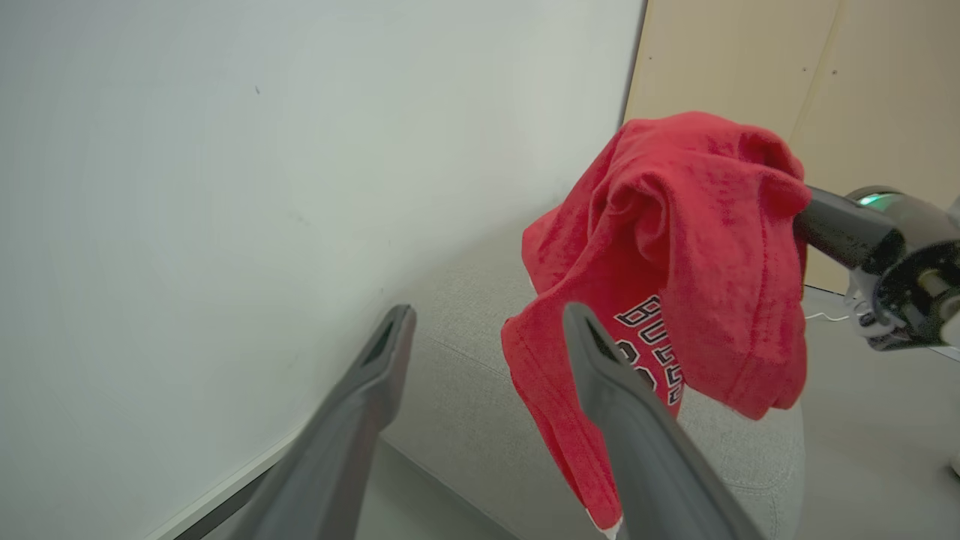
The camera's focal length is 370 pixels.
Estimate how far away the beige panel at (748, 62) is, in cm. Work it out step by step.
True span: about 54.7 cm
Edge pixels: (638, 51), (817, 70)
Span in the image = sqrt((817 - 638)^2 + (70 - 51)^2) = 180 px
Distance = focal length * true span / span in the image = 370 * 54.7 / 180 = 112.4 cm
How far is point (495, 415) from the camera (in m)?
0.431
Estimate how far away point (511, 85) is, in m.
0.837
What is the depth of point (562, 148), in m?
1.185
